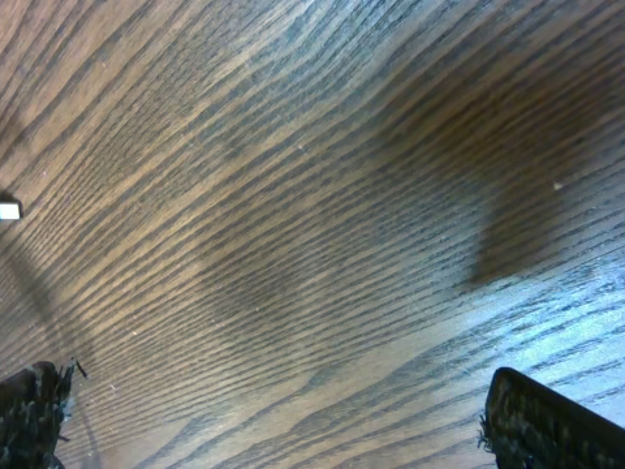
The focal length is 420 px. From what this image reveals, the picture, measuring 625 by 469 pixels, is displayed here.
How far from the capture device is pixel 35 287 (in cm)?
17.9

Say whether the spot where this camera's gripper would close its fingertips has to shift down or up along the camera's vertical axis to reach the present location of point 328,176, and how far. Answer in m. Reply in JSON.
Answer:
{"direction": "up", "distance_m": 0.051}

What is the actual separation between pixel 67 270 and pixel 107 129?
69 mm

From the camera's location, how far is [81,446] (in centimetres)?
22.4

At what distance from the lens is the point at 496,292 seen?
118 mm

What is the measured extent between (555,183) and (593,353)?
0.163 feet

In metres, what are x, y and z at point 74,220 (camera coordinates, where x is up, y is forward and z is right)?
(0.005, 0.155, -0.091)

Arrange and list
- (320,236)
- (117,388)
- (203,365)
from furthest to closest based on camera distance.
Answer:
(117,388)
(203,365)
(320,236)

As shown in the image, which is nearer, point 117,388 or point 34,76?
point 34,76

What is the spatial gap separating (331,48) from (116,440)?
213mm

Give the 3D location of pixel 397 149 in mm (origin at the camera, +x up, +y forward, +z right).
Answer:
(22, 110, 22)

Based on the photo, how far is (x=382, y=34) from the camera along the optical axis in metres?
0.100

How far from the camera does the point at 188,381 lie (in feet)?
0.568

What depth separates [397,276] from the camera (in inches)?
4.93

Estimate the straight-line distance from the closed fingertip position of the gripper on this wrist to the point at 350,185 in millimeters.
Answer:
56

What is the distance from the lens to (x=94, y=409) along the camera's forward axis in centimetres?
20.5

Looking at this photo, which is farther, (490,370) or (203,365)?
(203,365)

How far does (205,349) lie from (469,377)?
0.310 feet

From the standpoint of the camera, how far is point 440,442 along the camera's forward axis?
0.146 metres

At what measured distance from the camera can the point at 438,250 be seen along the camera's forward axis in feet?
0.389

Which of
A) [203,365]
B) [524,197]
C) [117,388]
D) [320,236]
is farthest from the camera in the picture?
[117,388]

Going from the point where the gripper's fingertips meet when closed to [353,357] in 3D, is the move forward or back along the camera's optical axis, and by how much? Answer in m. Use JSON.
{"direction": "forward", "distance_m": 0.047}

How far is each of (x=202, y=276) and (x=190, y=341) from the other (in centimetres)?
3.2

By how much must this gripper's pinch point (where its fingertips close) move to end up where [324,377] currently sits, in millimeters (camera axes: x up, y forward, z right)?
(-16, 55, 11)

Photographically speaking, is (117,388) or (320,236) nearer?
(320,236)

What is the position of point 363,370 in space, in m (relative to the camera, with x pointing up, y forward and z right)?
(-0.046, 0.143, 0.017)

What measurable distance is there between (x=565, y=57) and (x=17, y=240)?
199 mm
